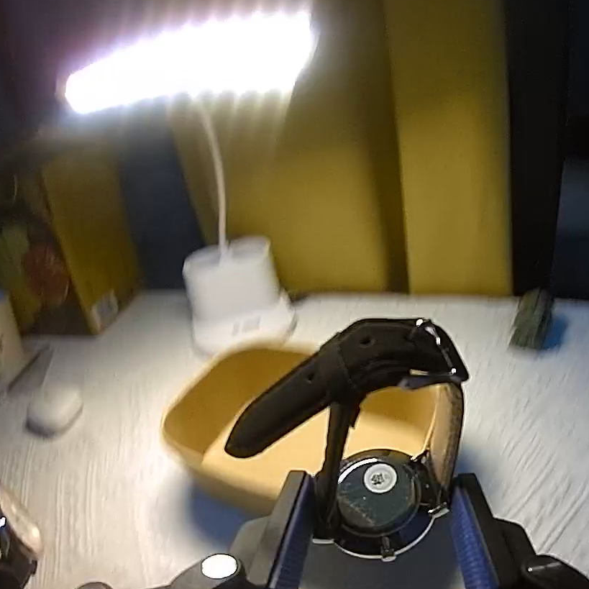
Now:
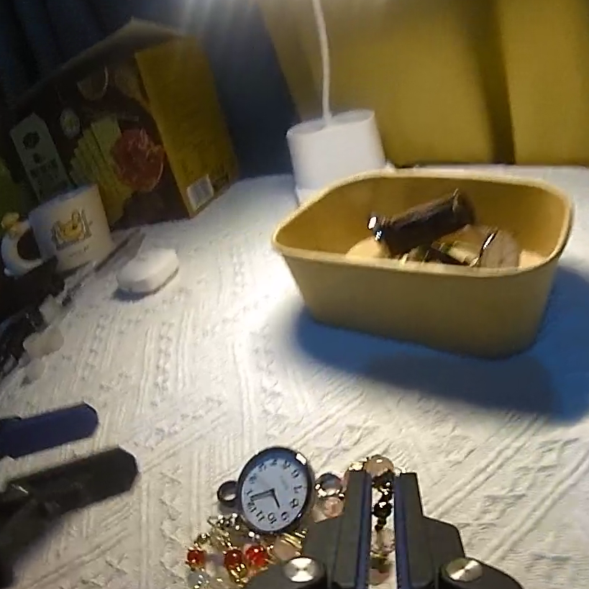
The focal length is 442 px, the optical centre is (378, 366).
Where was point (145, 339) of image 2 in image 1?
[55, 489]
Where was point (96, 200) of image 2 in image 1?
[8, 312]
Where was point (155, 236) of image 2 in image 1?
[62, 360]
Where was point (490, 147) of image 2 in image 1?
[384, 277]
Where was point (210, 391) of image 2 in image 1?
[116, 561]
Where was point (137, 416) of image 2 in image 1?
[56, 577]
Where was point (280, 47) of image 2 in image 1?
[184, 160]
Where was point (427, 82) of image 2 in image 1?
[324, 212]
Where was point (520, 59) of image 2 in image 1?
[418, 191]
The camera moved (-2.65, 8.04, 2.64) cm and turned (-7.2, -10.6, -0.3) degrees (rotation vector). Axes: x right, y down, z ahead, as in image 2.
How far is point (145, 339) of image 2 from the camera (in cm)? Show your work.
Same point in image 1: (55, 489)
Lens distortion: too large to triangulate
Depth by eye ≈ 30.1 cm
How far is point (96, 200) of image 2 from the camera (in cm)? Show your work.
Same point in image 1: (8, 312)
Lens distortion: too large to triangulate
Depth by eye ≈ 42.3 cm
